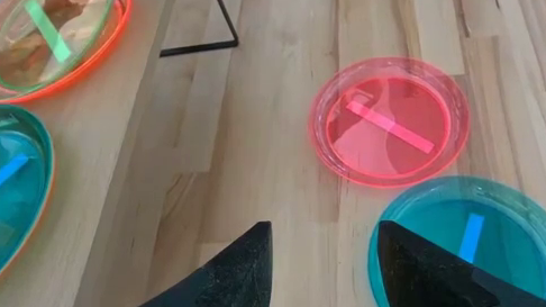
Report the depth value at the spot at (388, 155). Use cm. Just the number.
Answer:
35.7
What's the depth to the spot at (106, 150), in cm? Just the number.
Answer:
25.4
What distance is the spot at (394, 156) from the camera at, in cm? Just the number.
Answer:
35.4
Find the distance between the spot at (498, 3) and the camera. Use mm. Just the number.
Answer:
419
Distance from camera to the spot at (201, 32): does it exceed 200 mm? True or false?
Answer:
True
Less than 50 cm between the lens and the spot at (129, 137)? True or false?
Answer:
True
